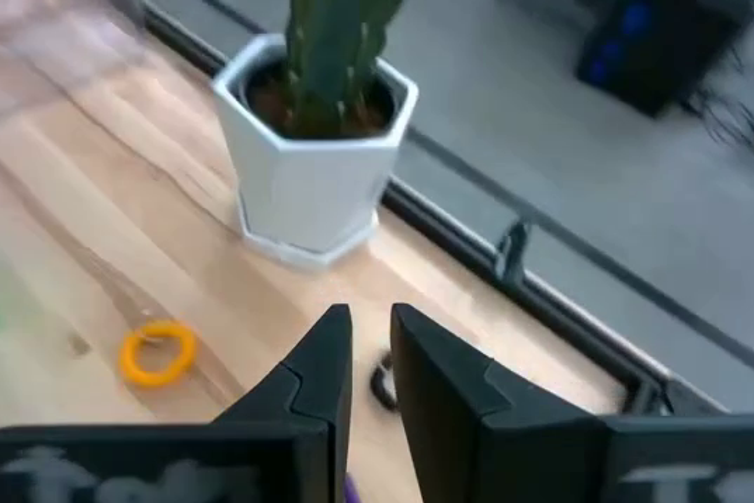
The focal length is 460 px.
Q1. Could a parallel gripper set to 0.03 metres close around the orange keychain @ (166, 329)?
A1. No.

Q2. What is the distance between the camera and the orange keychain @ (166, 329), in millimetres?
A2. It's roughly 337 millimetres from the lens.

